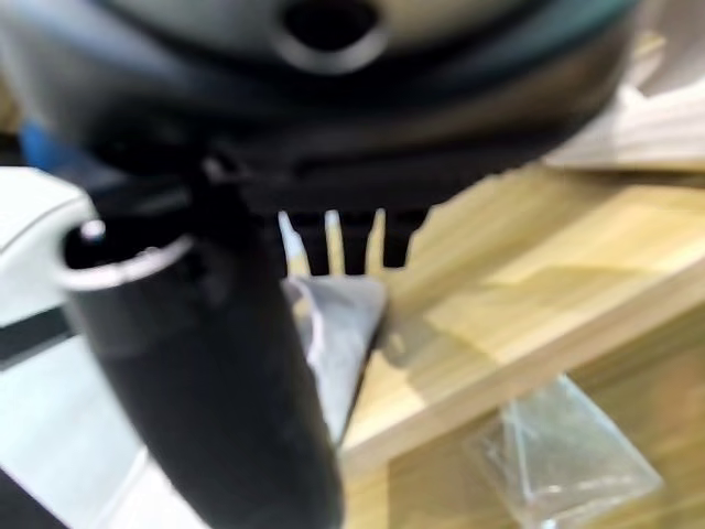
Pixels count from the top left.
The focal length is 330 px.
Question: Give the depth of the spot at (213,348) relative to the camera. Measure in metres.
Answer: Its depth is about 0.06 metres.

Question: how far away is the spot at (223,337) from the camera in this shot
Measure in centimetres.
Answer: Close to 6 centimetres.

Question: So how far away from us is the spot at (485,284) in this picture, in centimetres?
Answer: Somewhere near 18 centimetres.

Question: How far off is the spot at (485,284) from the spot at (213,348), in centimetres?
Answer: The distance is about 15 centimetres.

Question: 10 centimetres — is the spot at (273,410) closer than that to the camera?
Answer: Yes

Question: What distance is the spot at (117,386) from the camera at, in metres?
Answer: Roughly 0.07 metres from the viewpoint.

